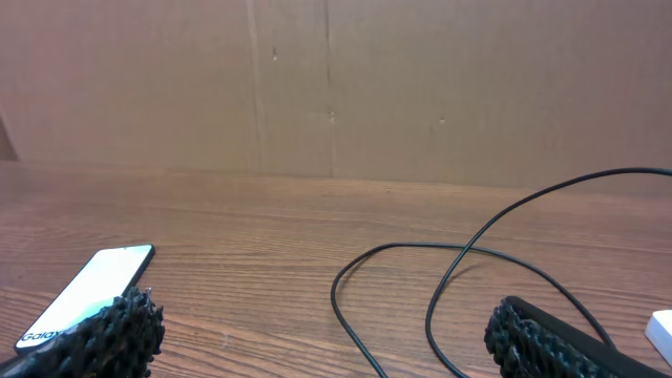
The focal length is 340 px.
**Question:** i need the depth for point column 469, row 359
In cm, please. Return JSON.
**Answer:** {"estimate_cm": 28.7}

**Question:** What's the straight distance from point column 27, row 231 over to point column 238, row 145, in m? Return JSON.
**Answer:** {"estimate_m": 0.361}

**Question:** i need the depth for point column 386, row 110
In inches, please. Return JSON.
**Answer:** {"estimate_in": 23.1}

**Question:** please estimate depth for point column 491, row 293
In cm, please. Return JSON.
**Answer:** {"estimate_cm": 35.6}

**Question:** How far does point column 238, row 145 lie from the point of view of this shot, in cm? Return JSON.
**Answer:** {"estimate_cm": 68.4}

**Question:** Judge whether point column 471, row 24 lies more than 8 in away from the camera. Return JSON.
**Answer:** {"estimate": true}

